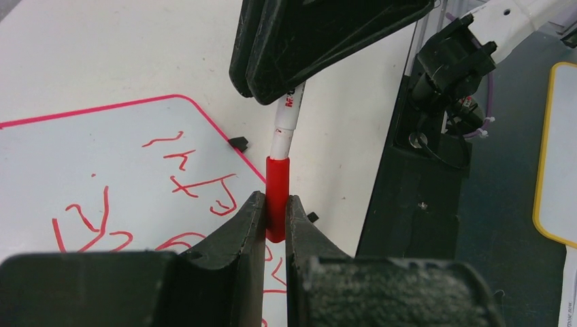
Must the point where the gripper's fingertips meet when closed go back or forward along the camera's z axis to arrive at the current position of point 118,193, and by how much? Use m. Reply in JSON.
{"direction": "forward", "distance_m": 0.146}

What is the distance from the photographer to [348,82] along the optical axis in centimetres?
50.7

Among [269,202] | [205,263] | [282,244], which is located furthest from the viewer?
[282,244]

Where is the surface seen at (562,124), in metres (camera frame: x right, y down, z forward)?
(0.467, -0.073, 0.493)

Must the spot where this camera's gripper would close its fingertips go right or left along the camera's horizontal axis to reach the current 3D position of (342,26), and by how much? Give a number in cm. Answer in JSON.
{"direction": "right", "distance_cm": 2.5}

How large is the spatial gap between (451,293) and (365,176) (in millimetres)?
429

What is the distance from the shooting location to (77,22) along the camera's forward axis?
1.724 ft

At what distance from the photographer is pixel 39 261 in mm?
34

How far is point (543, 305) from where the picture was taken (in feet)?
1.289

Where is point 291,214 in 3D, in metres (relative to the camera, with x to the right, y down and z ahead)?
(0.002, 0.018, 0.113)

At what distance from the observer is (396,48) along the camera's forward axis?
54.1 centimetres

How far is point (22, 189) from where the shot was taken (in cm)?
25.6

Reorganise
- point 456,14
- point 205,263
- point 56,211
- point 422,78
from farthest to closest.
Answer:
point 456,14 > point 422,78 > point 56,211 > point 205,263

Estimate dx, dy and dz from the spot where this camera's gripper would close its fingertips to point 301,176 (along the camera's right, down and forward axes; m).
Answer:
(0.026, -0.003, 0.291)

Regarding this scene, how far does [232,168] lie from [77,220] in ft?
0.591

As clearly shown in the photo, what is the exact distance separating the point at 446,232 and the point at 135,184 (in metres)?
0.413

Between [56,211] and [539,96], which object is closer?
[56,211]

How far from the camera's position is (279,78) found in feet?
0.346

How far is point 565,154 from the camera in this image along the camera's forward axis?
474mm

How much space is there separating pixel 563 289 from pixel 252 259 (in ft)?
1.731

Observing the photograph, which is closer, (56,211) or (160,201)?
(56,211)

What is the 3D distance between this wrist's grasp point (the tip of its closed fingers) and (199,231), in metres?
0.192

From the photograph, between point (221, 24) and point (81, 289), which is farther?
point (221, 24)

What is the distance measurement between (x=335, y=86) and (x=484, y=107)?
0.264 m

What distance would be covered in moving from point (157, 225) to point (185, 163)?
90 mm

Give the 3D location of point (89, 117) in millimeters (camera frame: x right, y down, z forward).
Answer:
(-226, -57, 333)

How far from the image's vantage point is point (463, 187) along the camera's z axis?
0.448 m
